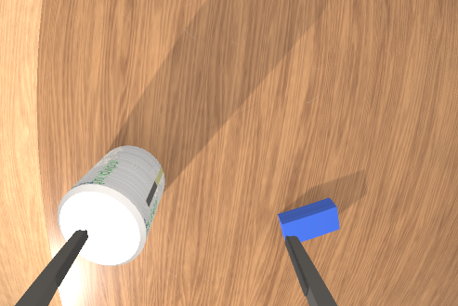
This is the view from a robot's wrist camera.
By how much should the gripper move forward to bring its tips level with the block (millimetres)? -> 151mm
Say the depth of the can. Measure in millimetres. -> 209mm
My hand camera: how far up or down to the spot at (245,28) from my aim (millimetres)? -> 111mm up
Find: distance between gripper tips and the spot at (372,305). Measure in millimetres. -> 407mm
Compute the lateral displacement of the can from the center of the fingertips. Measure in millimetres. -> 56mm left
96mm forward along the gripper axis — would that still leave it short of the spot at (245,28)? (Y/N) -> Y
Along the approach vector, what's the offset from the TCP to the spot at (360,151) (millimetres)? -> 175mm
